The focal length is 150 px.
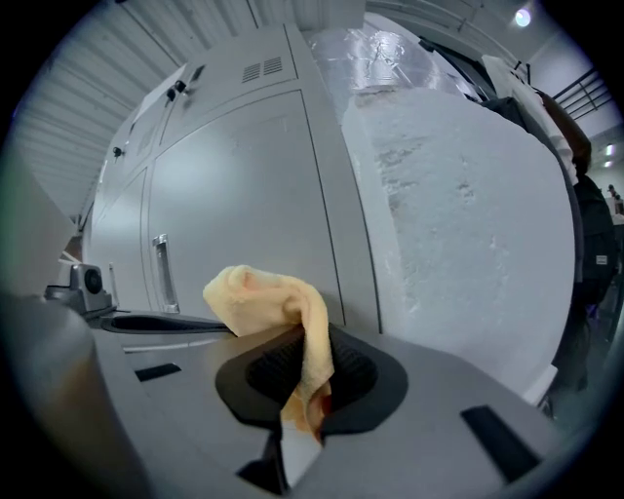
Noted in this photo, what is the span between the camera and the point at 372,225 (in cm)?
11.3

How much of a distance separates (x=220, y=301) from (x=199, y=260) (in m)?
0.083

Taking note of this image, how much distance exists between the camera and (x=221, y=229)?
0.135 meters

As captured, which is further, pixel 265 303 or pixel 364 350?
pixel 265 303

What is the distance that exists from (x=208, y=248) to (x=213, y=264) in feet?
0.061

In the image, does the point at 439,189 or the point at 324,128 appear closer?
the point at 439,189

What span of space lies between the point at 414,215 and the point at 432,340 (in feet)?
0.250

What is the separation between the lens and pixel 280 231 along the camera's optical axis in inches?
5.09

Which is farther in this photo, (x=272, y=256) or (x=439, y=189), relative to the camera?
(x=272, y=256)

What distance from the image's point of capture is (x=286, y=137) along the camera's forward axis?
0.128 metres

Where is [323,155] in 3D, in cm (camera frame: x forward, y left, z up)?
(12.5, -0.8, 8.9)

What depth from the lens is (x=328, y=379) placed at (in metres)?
0.081

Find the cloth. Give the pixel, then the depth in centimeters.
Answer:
[265, 290], 9.6 centimeters

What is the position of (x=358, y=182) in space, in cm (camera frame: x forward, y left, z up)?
(11.9, -3.8, 5.9)

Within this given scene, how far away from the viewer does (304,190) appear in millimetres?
127

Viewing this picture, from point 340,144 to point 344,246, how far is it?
0.098m

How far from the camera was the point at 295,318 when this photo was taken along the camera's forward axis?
10.1cm

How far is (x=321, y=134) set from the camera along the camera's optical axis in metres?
0.125
